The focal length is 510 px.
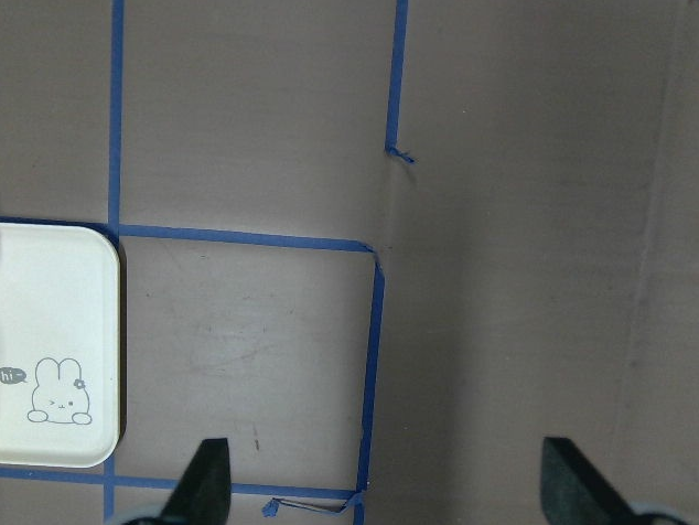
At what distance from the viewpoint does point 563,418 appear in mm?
484

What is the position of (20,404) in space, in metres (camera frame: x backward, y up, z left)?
(-0.478, -0.133, 0.309)

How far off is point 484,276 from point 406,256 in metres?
0.074

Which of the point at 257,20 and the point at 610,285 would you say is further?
the point at 610,285

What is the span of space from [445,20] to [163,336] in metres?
0.376

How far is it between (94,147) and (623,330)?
0.507m

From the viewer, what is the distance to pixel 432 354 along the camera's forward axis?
18.70 inches

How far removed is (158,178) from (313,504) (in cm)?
33.9

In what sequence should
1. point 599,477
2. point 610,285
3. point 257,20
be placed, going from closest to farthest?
1. point 599,477
2. point 257,20
3. point 610,285

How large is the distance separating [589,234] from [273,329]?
300 millimetres

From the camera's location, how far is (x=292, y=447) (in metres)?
0.486

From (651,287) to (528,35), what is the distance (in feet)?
0.826

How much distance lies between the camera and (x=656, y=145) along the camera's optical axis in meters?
0.453

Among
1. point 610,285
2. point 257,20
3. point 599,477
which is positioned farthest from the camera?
point 610,285

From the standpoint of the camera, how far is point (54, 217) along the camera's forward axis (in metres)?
0.458

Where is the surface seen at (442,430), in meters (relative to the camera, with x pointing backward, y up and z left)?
(-0.484, -0.160, -0.088)

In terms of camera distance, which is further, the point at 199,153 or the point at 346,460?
the point at 346,460

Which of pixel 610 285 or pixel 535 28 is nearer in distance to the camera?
pixel 535 28

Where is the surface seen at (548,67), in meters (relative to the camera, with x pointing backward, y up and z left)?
(-0.444, 0.169, -0.173)

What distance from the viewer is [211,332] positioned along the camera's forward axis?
472mm

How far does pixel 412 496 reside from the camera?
0.493 m

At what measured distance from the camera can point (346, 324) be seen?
47.1 cm

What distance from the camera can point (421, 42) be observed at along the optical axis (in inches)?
17.34
